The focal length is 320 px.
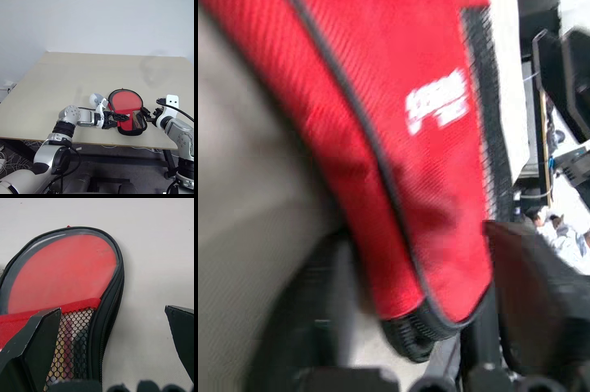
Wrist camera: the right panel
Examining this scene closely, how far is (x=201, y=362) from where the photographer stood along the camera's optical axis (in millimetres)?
75

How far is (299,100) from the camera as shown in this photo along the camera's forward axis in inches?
3.11

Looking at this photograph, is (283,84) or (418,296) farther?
(418,296)

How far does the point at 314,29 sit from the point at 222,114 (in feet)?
0.098

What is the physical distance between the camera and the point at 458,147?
0.395ft

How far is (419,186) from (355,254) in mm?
30

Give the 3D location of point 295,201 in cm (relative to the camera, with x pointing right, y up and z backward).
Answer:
(-2.8, -0.2, -9.1)

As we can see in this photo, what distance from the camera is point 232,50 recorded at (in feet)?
0.253

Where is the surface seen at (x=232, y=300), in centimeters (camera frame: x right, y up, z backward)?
(-4.0, -2.6, -7.9)

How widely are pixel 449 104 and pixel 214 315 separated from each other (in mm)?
96

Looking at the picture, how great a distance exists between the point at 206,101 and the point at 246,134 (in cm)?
1.1

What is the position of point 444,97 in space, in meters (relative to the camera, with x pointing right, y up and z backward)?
(0.017, 0.034, -0.112)

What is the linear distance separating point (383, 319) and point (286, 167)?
0.224ft

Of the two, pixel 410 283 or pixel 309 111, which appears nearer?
pixel 309 111

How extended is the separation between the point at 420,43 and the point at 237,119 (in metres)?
0.059

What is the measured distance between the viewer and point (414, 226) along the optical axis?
0.350ft

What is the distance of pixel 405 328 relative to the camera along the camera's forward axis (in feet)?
0.413

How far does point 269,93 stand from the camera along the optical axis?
0.084 m

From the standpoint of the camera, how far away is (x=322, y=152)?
8.6 cm

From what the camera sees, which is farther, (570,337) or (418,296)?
(418,296)

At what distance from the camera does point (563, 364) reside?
71 mm
